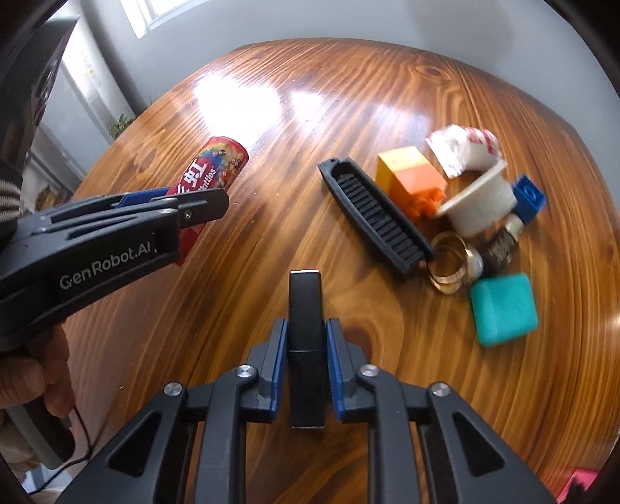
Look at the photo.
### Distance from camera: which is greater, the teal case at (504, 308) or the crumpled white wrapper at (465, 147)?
The crumpled white wrapper

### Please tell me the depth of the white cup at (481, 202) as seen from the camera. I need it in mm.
100 mm

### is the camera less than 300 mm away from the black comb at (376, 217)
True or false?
True

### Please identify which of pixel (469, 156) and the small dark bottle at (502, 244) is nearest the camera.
The small dark bottle at (502, 244)

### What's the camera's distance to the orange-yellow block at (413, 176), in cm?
13.0 cm

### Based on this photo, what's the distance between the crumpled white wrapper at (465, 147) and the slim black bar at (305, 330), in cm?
17.7 cm

